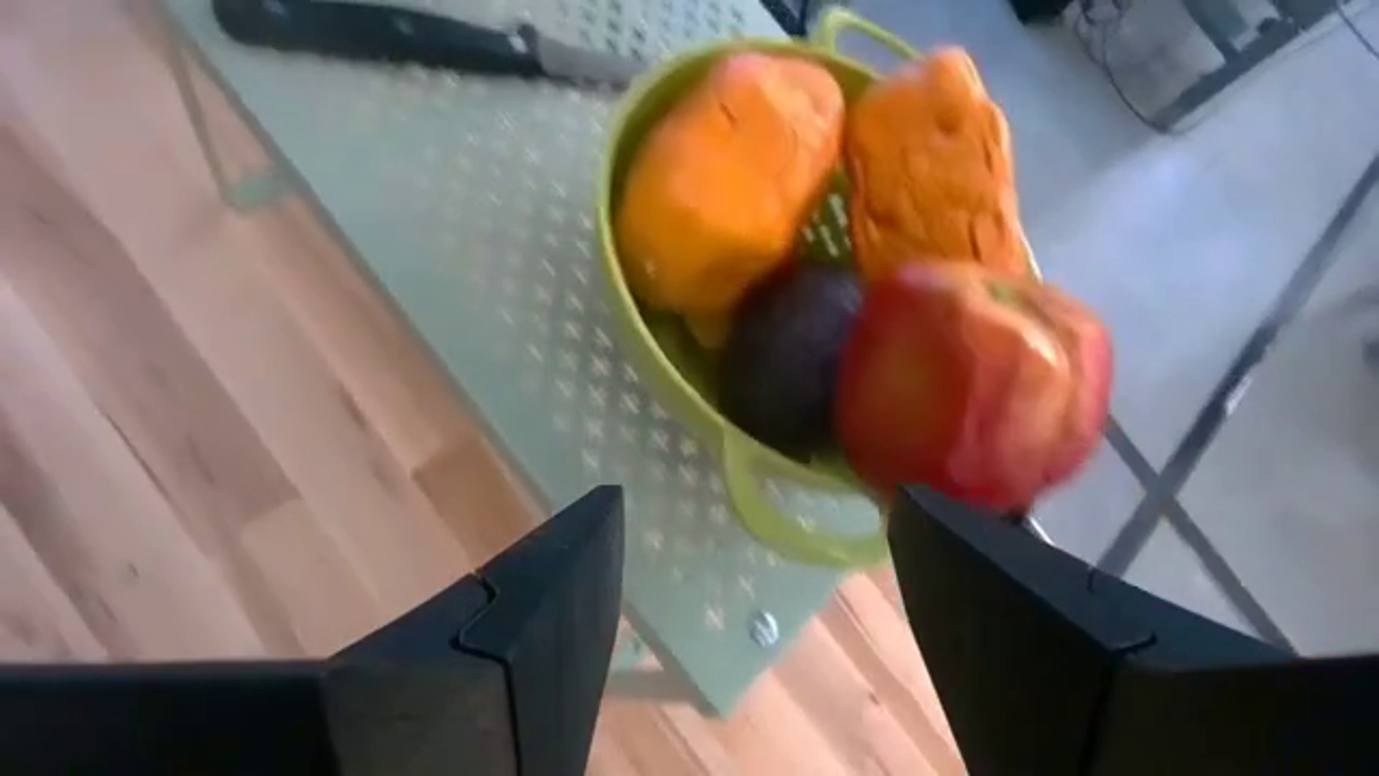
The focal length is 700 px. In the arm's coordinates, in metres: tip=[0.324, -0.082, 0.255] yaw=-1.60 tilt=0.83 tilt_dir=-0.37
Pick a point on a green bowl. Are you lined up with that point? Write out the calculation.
Green bowl: at (742, 466)
Spot straight below the gripper: (538, 630)
Gap right in the picture ≈ 0.016 m
Gap up in the picture ≈ 0.022 m
Picture right, in the arm's axes = (cos(yaw), sin(yaw)) = (cos(-1.60), sin(-1.60)) = (-0.029, -1.000)
Picture up, in the arm's axes = (-sin(yaw), cos(yaw)) = (1.000, -0.029)
Move = gap right × picture right + gap up × picture up = 0.016 × (-0.029, -1.000) + 0.022 × (1.000, -0.029) = (0.022, -0.017) m
Goal = tip + move = (0.324, -0.082) + (0.022, -0.017) = (0.346, -0.099) m
Distance to move = √(0.022² + (-0.017)²) = 0.028 m
Lined up (within 0.02 m)? 0.028 ≥ 0.02, so no
